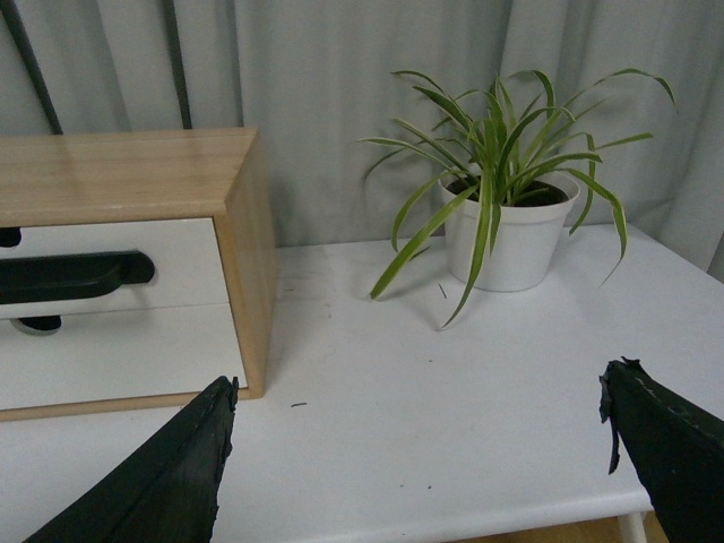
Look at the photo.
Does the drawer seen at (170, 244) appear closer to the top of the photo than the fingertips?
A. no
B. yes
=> B
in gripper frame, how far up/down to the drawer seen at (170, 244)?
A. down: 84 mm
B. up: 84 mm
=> A
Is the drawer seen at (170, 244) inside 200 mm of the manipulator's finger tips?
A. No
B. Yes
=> A
